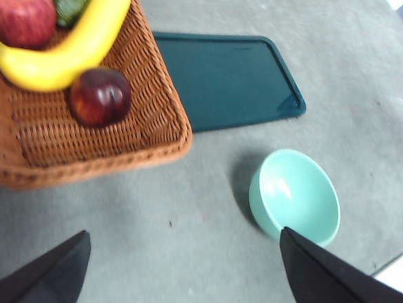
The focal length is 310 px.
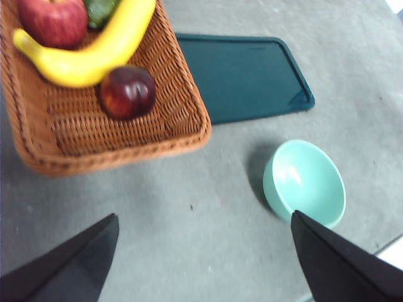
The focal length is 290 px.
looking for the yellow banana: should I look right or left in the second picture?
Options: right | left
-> left
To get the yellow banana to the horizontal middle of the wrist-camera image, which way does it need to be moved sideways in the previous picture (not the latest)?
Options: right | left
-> right
